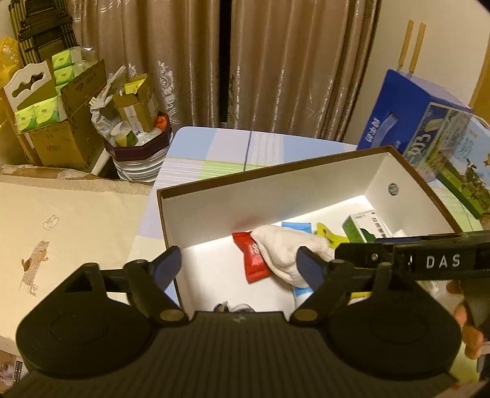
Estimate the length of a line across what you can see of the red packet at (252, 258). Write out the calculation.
True size ≈ 6.7 cm
Edges: (243, 231), (260, 280)
Apparent size = √((260 - 243)² + (280 - 231)²) = 52 px
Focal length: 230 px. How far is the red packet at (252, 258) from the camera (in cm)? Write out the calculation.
Distance from the camera = focal length × true size / apparent size = 230 × 6.7 / 52 = 29.6 cm
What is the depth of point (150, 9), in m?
0.909
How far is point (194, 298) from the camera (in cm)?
25.1
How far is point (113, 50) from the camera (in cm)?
107.8
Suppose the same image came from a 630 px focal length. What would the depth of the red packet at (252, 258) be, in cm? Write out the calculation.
Distance from the camera = focal length × true size / apparent size = 630 × 6.7 / 52 = 81.2 cm
